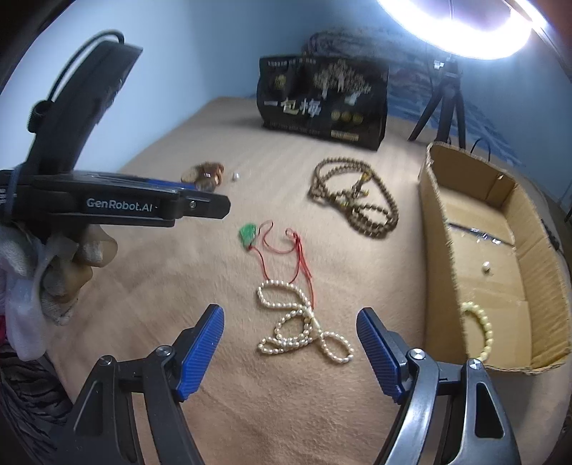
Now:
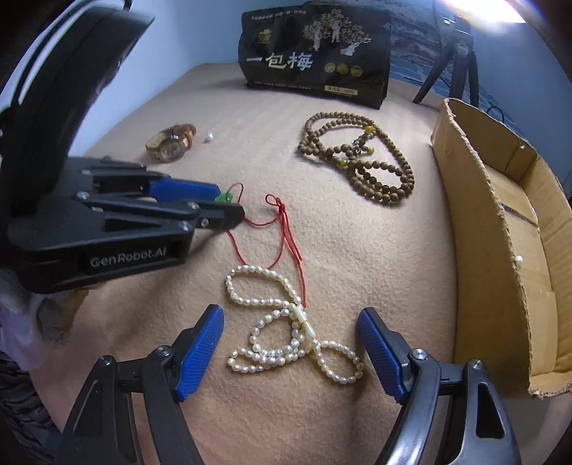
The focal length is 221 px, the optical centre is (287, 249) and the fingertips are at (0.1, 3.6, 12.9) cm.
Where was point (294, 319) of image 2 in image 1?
[305, 317]
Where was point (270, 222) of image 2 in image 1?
[289, 250]
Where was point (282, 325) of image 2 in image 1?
[297, 321]
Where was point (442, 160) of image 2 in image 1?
[423, 198]
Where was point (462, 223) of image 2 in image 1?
[431, 249]
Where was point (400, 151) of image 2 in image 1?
[390, 192]
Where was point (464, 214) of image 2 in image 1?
[432, 242]
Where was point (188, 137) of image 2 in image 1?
[219, 176]
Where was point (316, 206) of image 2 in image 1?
[322, 239]
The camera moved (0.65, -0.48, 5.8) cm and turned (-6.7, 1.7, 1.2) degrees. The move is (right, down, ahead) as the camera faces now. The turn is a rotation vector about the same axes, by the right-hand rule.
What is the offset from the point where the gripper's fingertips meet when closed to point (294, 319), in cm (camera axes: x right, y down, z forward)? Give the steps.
Match in image 1: (305, 317)
Lens distortion: small
Without the rotation = (305, 317) rotated by (6.7, -1.7, -1.2) degrees = (299, 289)
Disparity in y = 289 − 319 = -30 px
Pixels from centre = 289 − 249 = 40 px
Depth = (focal length × move down − pixels from centre × move ahead) ÷ disparity = (221 × (-0.48) − 40 × 5.8) ÷ (-30) = (-106.08 − 232) ÷ (-30) = -338.08 ÷ (-30) = 11.3 cm
Right of the camera ≈ 0.3 cm
Down from the camera ≈ 3.8 cm
Offset = (right, down, depth) − fingertips = (0.3, 3.8, 11.3) − (0.1, 3.6, 12.9) = (0.2, 0.2, -1.6) cm
Between the fingers? yes
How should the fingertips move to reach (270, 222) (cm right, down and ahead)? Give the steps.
Match in image 1: (289, 250)
Lens distortion: small
Without the rotation = (289, 250) rotated by (6.7, -1.7, -1.2) degrees = (282, 224)
Disparity in x = 282 − 270 = 12 px
Pixels from centre = 282 − 287 = -5 px
Depth = (focal length × move right − pixels from centre × move ahead) ÷ disparity = (221 × 0.65 − (-5) × 5.8) ÷ 12 = (143.65 − (-29)) ÷ 12 = 172.65 ÷ 12 = 14.4 cm
Right of the camera = (x − centre x) × depth ÷ focal length = (270 − 287) × 14.4 ÷ 221 = -1.1 cm
Down from the camera = (y − centre y) × depth ÷ focal length = (222 − 249) × 14.4 ÷ 221 = -1.8 cm
Offset = (right, down, depth) − fingertips = (-1.1, -1.8, 14.4) − (0.1, 3.6, 12.9) = (-1.2, -5.4, 1.5) cm
Between the fingers? no
